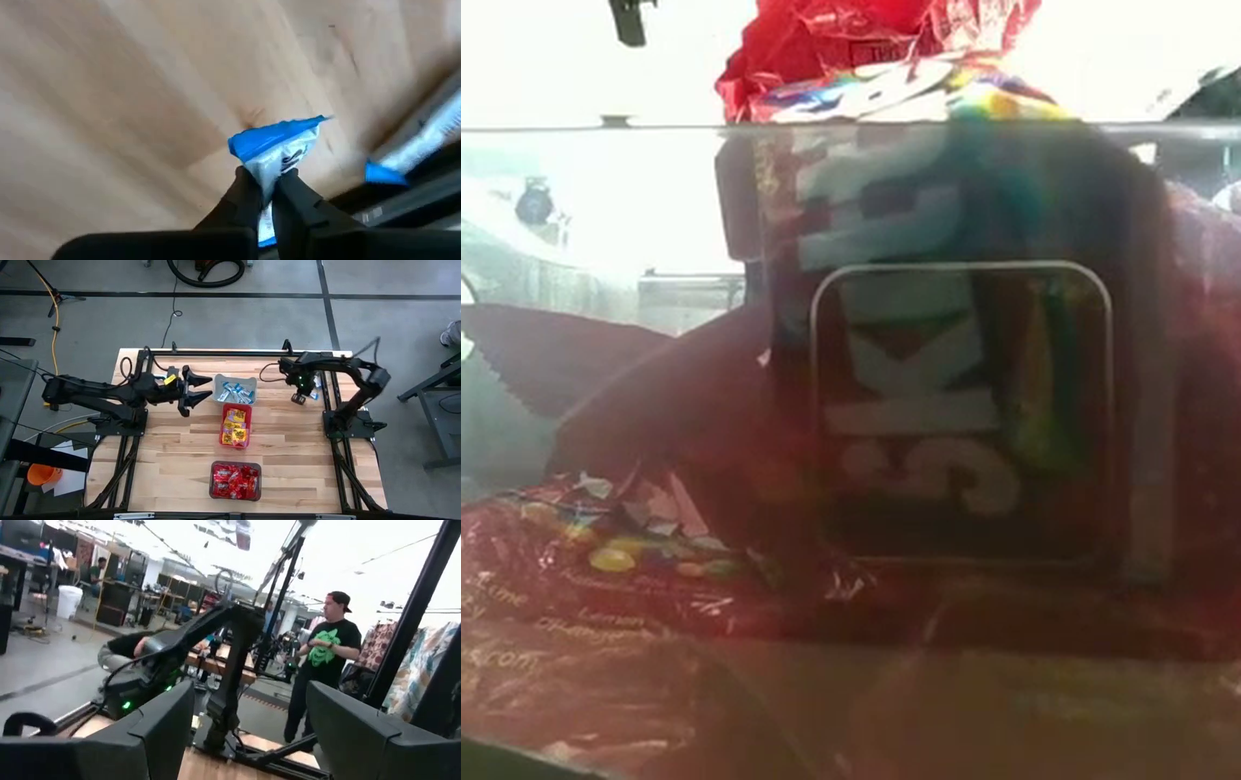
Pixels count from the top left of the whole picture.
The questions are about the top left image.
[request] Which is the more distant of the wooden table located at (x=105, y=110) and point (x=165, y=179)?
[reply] Point (x=165, y=179)
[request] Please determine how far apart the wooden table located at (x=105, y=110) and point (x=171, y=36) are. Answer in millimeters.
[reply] 49 millimeters
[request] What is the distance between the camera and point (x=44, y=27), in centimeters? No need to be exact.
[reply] 10 centimeters
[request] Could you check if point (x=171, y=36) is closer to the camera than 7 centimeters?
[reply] Nope
